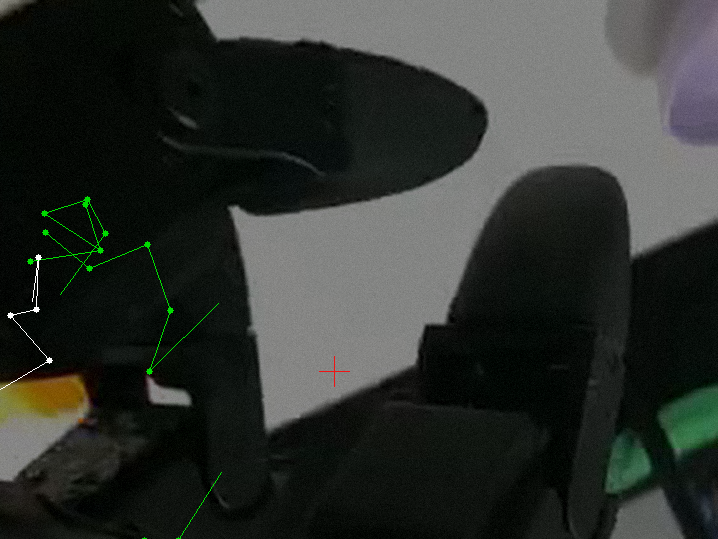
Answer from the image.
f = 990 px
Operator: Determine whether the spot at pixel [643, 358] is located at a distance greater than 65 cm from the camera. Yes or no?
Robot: Yes.
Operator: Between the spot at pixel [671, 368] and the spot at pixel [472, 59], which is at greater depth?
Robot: The spot at pixel [671, 368].
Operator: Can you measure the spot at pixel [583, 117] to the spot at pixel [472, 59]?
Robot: 8.3 cm.
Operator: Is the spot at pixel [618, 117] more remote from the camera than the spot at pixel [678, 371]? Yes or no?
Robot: No.
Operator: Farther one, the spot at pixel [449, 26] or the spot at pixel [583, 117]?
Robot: The spot at pixel [583, 117].
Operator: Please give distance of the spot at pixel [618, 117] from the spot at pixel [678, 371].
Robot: 52.6 cm.
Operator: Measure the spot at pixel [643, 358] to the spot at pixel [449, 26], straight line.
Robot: 63.0 cm.
